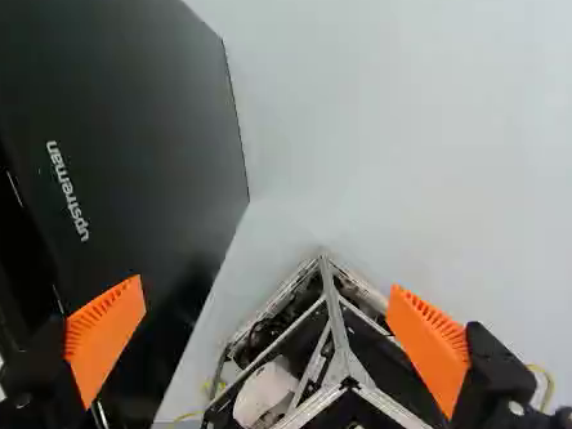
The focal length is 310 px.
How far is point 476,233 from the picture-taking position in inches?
41.66

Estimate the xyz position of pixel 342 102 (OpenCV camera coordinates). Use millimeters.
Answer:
(162, -324, 921)

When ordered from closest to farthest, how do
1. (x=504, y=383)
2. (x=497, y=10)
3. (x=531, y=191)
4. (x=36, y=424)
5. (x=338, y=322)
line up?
(x=36, y=424) < (x=504, y=383) < (x=338, y=322) < (x=497, y=10) < (x=531, y=191)

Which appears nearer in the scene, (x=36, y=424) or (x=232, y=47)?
(x=36, y=424)

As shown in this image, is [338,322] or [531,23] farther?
[531,23]

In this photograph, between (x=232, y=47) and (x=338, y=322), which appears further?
(x=232, y=47)

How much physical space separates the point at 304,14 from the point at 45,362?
3.159 ft

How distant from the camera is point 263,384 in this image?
70.3 centimetres

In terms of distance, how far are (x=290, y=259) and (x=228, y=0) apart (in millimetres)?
794

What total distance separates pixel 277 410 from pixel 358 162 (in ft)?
2.327

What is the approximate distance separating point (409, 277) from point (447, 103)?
575 millimetres

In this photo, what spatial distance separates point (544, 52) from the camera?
0.882 m

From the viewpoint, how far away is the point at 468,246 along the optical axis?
107.3 cm

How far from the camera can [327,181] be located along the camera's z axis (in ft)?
3.246

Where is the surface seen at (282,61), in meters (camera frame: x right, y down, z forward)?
(-0.011, -0.431, 0.885)

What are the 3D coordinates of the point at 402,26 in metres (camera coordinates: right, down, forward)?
(0.313, -0.506, 0.861)

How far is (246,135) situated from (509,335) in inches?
47.91

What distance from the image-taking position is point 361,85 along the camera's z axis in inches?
35.80

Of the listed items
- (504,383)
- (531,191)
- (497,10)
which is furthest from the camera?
(531,191)

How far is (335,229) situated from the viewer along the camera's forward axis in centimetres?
104.4

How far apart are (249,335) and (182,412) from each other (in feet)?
1.938

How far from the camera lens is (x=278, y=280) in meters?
1.100

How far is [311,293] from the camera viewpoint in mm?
976
